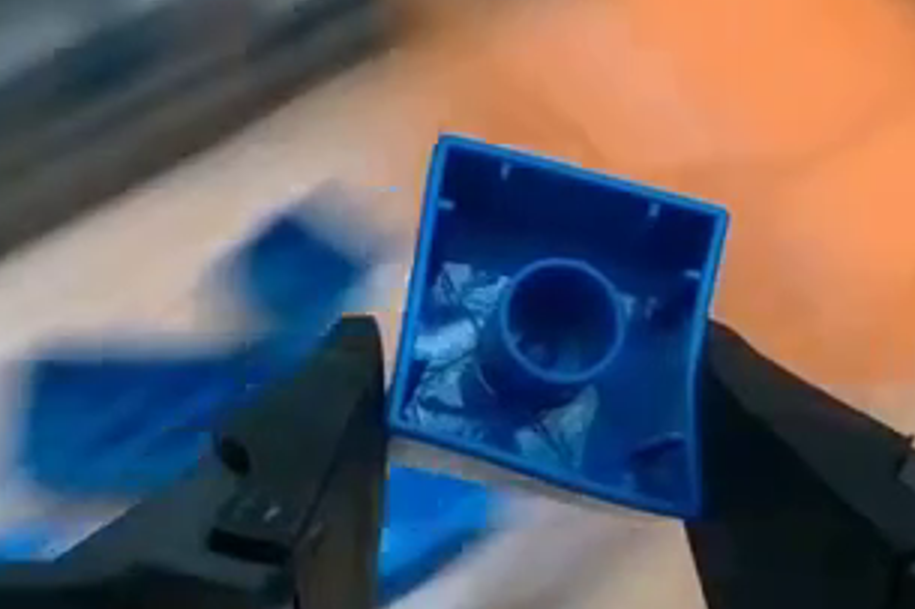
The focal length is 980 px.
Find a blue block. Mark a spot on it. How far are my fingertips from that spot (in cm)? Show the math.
Where the fingertips would meet: at (536, 382), depth ~ 11.0 cm
Blue block: at (568, 259), depth ~ 10.0 cm
Forward = object depth - fingertip depth = 10.0 - 11.0 = -1.0 cm
Right of the fingertips ~ 0.2 cm
Down from the fingertips ~ -1.4 cm
Total distance = sqrt(forward**2 + right**2 + down**2) = sqrt((-1.0)**2 + 0.2**2 + (-1.4)**2) = 1.7 cm
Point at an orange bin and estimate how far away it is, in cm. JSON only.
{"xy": [754, 7], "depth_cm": 37.2}
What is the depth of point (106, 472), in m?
0.210
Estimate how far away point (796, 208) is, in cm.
32.6
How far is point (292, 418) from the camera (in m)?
0.081
